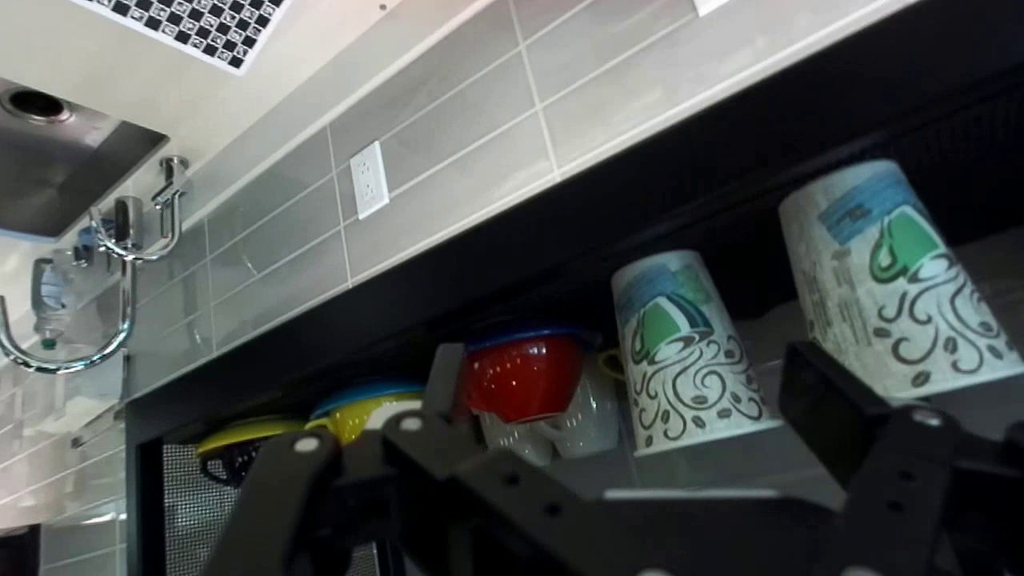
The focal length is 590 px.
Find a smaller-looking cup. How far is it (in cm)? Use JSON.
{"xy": [691, 353], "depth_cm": 32.6}
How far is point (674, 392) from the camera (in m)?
0.322
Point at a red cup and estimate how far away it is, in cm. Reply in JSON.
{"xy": [524, 375], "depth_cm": 41.2}
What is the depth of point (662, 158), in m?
0.307
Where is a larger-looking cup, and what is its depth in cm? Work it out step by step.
Position in the image: (897, 279)
Endpoints: (810, 183), (945, 391)
Size in the image = sqrt((945 - 810)^2 + (391 - 183)^2) = 248 px
True size ≈ 11.2 cm
Distance from the camera = focal length * true size / size in the image = 590 * 11.2 / 248 = 26.6 cm
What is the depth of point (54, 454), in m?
1.391
